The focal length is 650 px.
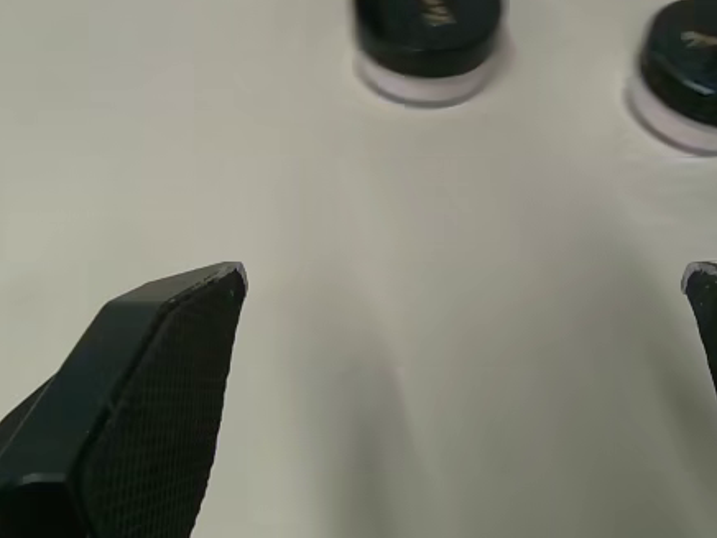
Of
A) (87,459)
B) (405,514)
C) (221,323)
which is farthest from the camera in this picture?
(405,514)

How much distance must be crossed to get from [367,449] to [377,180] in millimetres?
83

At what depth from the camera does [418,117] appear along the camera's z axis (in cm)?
21.5

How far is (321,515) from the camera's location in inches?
5.89

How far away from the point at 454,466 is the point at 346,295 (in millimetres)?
54

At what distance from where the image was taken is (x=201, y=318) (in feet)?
0.274

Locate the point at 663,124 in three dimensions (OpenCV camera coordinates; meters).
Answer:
(0.098, -0.046, 0.199)

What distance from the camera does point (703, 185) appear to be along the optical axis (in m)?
0.196

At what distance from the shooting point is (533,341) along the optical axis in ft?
0.558

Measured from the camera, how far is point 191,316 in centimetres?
8.0

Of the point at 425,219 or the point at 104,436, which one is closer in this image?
the point at 104,436

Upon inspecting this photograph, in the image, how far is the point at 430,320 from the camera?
17.6cm

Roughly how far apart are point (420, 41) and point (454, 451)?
0.406 ft

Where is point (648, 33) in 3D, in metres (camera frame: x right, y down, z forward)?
(0.093, -0.076, 0.198)

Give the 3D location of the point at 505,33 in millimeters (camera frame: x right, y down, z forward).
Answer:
(55, -88, 235)

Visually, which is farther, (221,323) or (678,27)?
(678,27)

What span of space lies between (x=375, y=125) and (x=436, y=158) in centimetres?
2.4

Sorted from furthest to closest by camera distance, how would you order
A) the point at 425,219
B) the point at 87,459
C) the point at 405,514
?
the point at 425,219
the point at 405,514
the point at 87,459

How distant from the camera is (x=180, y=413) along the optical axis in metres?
0.076

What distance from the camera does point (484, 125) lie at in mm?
212

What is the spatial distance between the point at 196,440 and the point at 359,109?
0.512 feet

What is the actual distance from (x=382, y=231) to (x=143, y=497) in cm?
13.2
